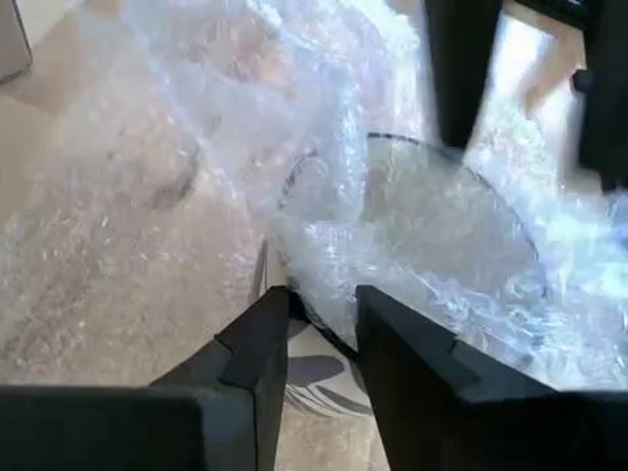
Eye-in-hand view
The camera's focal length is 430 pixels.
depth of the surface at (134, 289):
19 centimetres
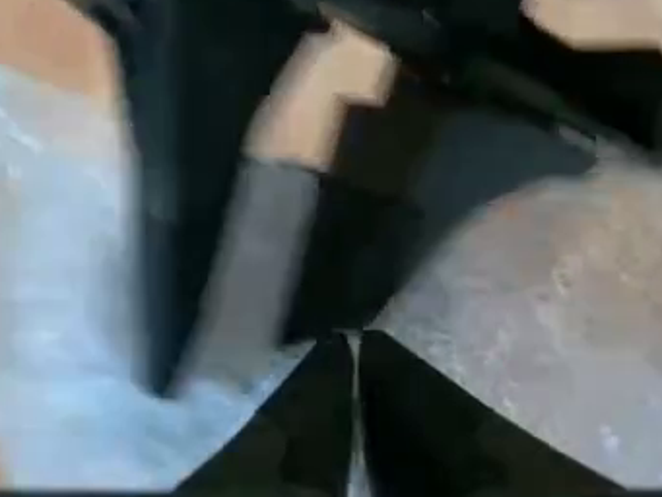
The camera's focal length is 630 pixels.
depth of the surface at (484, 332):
26 centimetres
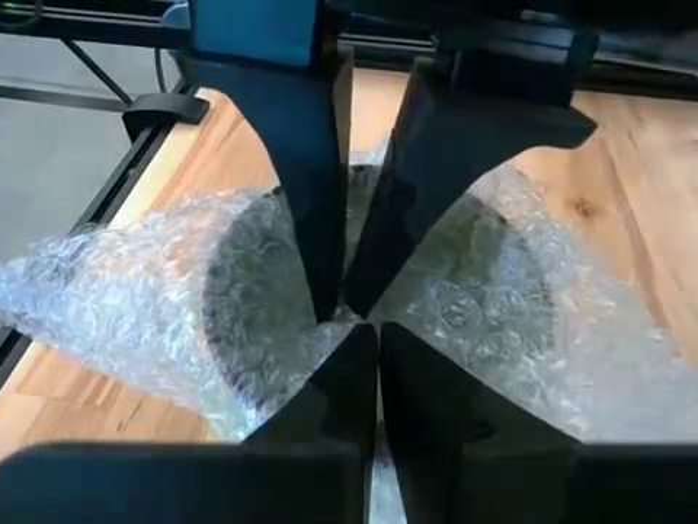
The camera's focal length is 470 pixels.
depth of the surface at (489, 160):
10 centimetres
